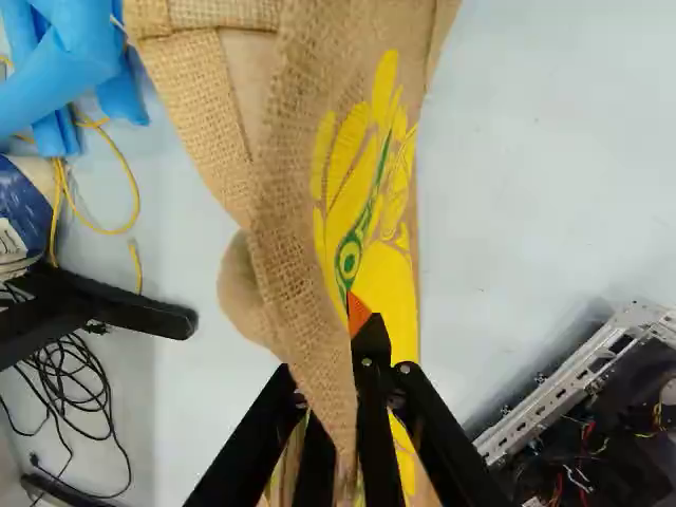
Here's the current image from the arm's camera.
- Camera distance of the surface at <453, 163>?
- about 17.2 inches
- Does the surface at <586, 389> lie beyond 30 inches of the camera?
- no
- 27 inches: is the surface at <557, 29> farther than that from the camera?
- no
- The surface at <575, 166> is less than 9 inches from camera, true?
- no
